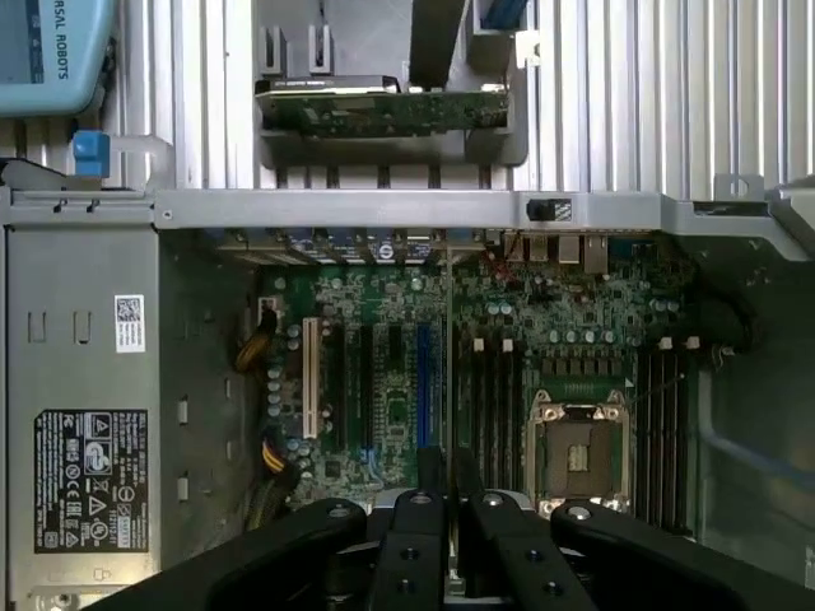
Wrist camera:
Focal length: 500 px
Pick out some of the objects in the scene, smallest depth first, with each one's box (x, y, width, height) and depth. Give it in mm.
- open metal computer chassis: [0, 176, 815, 424]; 220 mm
- green expansion card: [257, 92, 252, 47]; 332 mm
- green expansion card: [261, 257, 430, 256]; 371 mm

